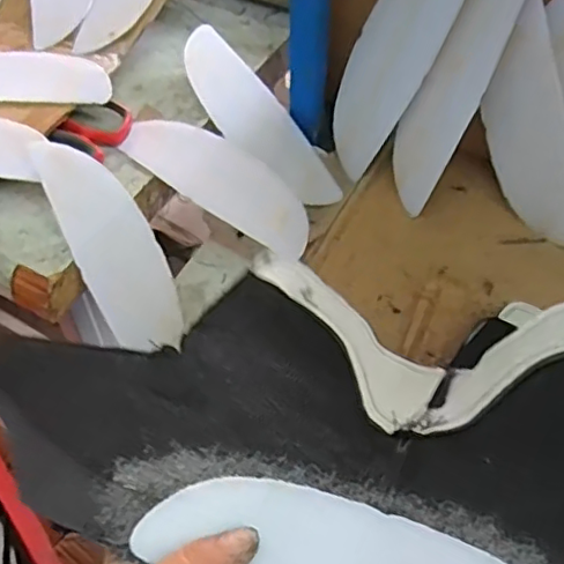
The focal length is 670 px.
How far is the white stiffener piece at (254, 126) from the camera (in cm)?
63.4
